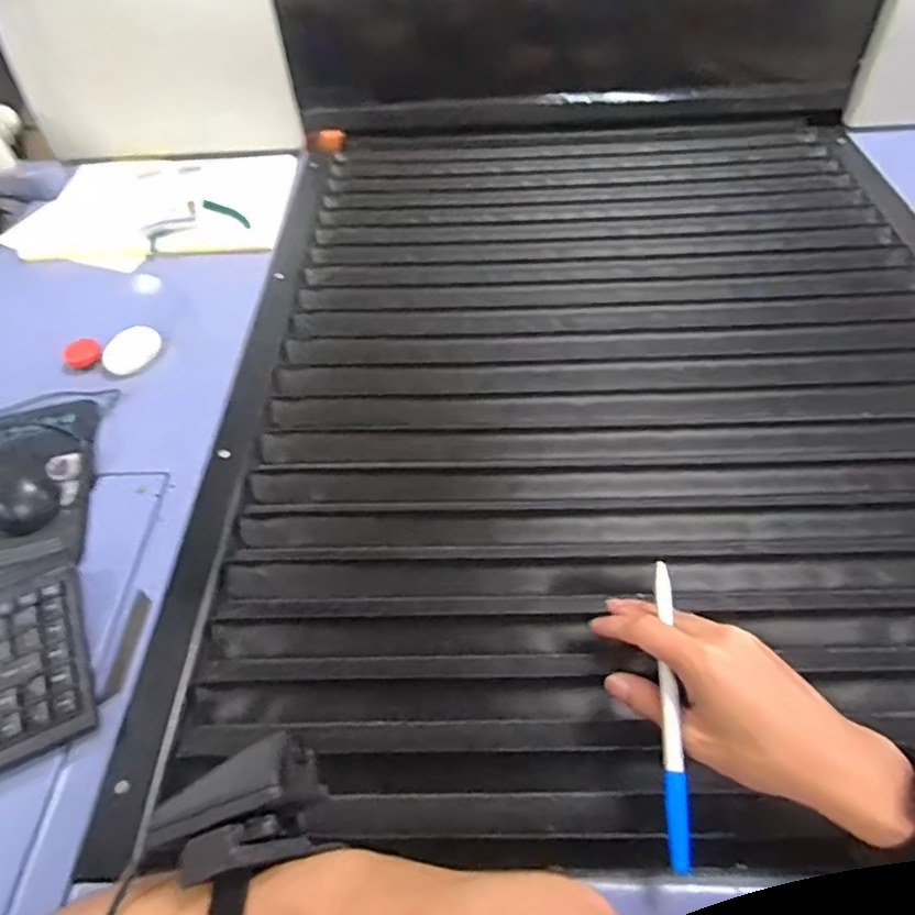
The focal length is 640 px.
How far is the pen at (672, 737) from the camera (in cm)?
38.1
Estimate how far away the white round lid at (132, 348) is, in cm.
71.4
